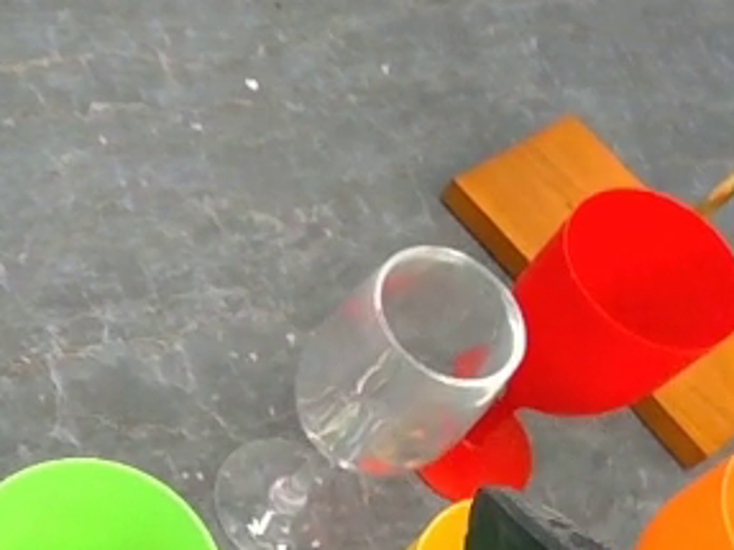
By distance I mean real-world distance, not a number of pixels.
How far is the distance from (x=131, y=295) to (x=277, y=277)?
85 millimetres

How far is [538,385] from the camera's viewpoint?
1.646 ft

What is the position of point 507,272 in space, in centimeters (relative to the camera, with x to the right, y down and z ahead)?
(7.9, 0.0, 67.6)

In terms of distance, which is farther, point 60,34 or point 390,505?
point 60,34

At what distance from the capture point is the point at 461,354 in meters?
0.440

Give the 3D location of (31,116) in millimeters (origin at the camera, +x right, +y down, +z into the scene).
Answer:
(-187, -89, 606)

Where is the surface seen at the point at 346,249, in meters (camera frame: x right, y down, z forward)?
(-0.014, -0.014, 0.641)

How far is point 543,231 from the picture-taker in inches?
26.81

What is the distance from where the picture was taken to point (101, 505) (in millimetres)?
341

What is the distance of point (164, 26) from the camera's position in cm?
68.6

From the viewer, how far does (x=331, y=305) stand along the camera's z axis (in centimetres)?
61.4

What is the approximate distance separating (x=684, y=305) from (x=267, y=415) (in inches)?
7.84

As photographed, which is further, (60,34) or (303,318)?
(60,34)

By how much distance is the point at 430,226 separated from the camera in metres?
0.677

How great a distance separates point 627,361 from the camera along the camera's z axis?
0.463 meters

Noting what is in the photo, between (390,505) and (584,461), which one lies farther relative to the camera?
(584,461)

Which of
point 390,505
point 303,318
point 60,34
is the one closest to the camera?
point 390,505

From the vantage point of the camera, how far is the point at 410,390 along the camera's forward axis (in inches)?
15.40

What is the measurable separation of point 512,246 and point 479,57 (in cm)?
17.2

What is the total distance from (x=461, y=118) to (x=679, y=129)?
17.1cm

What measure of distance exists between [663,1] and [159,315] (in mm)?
517

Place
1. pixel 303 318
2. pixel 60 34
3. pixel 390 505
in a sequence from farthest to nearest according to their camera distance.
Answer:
pixel 60 34
pixel 303 318
pixel 390 505

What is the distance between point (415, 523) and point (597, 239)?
0.542ft
